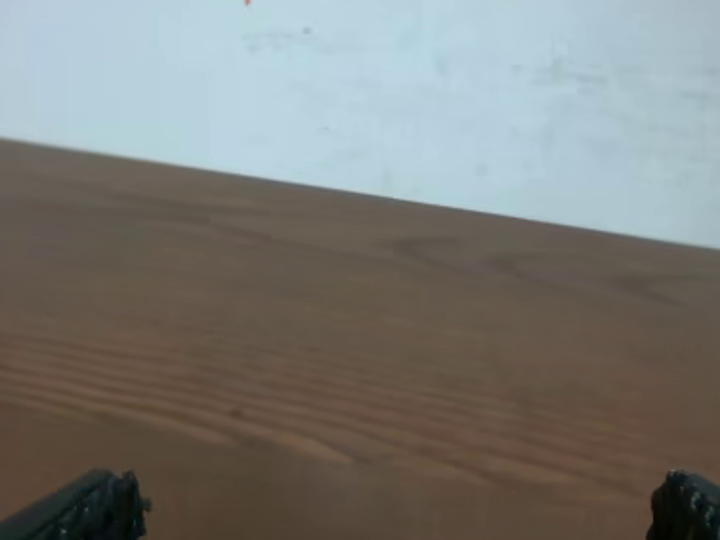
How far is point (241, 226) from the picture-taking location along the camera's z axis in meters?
0.538

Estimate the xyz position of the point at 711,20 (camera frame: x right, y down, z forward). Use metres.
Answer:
(0.297, -0.211, 0.507)

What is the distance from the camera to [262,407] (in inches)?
13.72

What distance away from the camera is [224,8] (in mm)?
559

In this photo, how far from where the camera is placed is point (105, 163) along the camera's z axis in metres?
0.627

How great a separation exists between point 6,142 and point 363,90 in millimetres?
370

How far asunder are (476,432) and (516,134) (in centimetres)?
32.7

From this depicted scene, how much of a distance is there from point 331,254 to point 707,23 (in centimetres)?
37.3

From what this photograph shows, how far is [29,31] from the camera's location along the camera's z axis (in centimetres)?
59.4

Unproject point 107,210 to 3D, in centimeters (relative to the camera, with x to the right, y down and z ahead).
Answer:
(-21.2, -5.0, 53.8)

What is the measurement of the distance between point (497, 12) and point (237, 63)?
0.237 m

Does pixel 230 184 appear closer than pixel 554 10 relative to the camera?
No

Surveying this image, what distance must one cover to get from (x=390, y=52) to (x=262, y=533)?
0.424 m

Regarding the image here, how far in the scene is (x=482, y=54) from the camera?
546 millimetres

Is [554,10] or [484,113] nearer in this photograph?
[554,10]

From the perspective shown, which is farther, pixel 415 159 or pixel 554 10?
pixel 415 159

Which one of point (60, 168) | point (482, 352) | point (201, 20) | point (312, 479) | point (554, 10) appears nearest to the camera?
point (312, 479)

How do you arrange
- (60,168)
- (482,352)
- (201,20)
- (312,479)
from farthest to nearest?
(60,168), (201,20), (482,352), (312,479)

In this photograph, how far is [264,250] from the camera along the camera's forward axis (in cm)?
50.5

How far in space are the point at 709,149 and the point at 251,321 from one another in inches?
17.49

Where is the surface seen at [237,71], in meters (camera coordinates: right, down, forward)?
(-0.111, -0.183, 0.584)

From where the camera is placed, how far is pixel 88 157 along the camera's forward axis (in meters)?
0.633

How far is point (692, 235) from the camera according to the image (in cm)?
59.8
